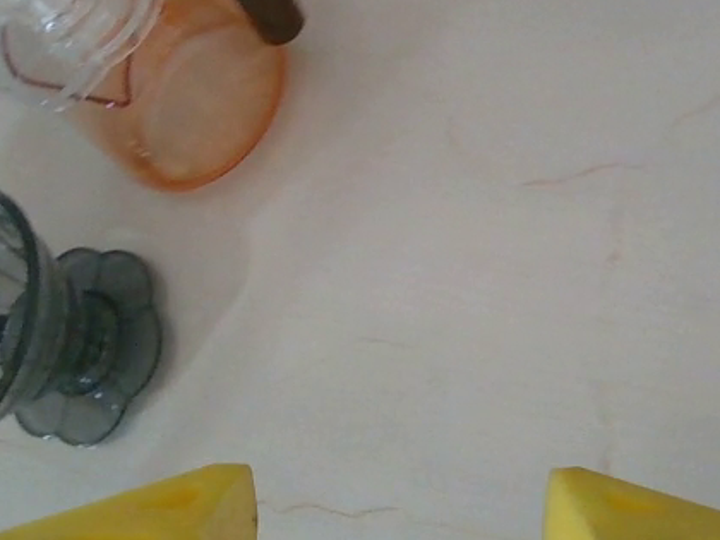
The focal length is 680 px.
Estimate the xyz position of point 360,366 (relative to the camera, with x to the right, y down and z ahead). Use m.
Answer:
(0.001, 0.038, 0.271)

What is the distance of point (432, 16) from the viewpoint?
0.30 m

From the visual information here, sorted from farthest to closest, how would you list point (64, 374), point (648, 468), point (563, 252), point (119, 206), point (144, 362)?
point (119, 206)
point (144, 362)
point (64, 374)
point (563, 252)
point (648, 468)

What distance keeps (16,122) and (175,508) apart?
39.2 cm

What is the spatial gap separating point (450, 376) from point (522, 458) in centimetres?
4.0

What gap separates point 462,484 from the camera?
0.794 feet

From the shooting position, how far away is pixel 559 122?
0.26 meters

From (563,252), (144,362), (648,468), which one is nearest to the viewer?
(648,468)

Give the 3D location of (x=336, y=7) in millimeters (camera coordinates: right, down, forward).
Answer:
(-11, -126, 322)

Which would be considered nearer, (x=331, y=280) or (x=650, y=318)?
(x=650, y=318)

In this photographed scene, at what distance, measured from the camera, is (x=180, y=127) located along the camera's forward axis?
0.34 m

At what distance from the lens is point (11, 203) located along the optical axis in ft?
0.86

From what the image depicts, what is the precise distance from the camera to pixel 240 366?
0.969 feet

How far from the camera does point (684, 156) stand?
0.772 feet

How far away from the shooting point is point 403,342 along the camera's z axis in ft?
0.87

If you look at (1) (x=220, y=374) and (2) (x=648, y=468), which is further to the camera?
(1) (x=220, y=374)

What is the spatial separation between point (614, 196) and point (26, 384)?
0.23 m

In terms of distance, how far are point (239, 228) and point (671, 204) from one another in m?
0.18

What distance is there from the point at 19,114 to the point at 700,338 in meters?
0.39

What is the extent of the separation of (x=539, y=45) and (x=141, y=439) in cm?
24.3

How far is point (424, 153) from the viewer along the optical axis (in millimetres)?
282

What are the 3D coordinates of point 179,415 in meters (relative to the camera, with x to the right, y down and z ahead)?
(-0.080, 0.064, 0.302)

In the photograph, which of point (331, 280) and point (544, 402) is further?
point (331, 280)
